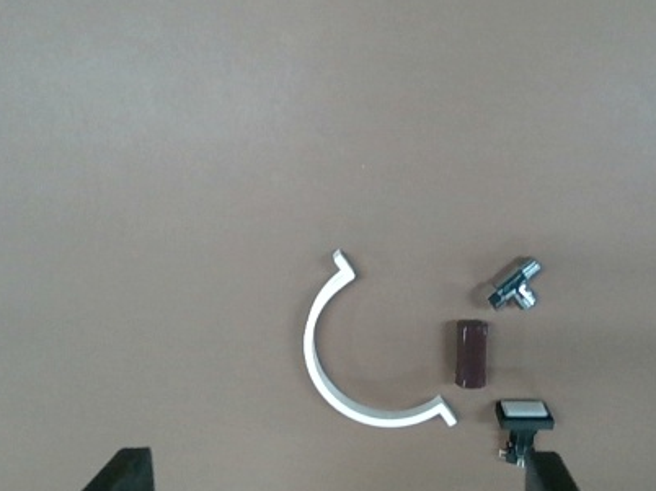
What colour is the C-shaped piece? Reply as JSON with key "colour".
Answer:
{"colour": "white"}
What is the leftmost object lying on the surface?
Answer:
a curved, C-shaped strip
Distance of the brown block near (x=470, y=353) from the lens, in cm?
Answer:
around 58.9 centimeters
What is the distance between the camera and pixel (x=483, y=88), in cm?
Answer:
around 57.6 centimeters
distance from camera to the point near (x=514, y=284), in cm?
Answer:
around 58.0 centimeters
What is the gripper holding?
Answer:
nothing
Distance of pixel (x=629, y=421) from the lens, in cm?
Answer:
around 60.9 centimeters
